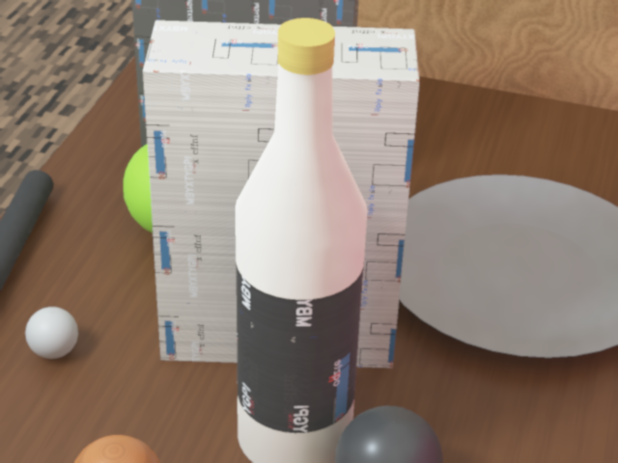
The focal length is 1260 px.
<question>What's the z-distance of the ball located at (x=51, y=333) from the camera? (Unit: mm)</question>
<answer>864mm</answer>
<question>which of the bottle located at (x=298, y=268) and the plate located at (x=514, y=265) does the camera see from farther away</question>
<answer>The plate</answer>
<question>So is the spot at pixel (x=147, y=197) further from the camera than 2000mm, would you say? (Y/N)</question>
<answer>N</answer>
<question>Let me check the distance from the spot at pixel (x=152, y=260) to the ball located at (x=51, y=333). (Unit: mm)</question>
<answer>134mm</answer>
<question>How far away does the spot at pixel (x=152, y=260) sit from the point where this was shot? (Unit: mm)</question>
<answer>977mm</answer>
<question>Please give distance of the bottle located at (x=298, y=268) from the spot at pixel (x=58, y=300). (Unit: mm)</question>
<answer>299mm</answer>
